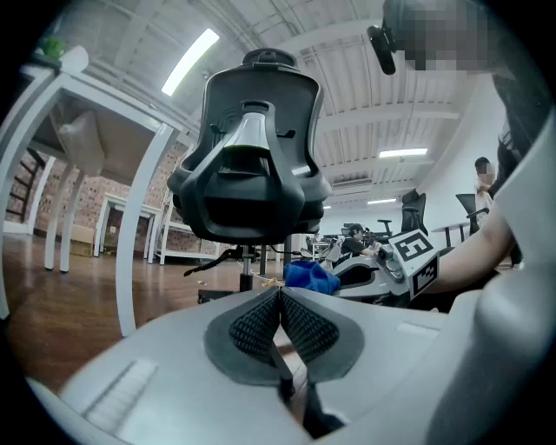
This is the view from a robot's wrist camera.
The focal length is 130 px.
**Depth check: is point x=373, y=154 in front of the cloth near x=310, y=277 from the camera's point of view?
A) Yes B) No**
B)

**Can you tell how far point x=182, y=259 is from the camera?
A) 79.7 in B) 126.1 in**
A)

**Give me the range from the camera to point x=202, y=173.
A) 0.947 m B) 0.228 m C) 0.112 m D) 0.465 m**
B)

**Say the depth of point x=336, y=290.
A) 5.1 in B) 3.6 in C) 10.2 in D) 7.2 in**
D)

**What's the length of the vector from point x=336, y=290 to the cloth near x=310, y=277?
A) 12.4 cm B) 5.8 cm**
B)

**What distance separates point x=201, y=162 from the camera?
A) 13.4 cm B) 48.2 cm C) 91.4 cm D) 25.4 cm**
D)

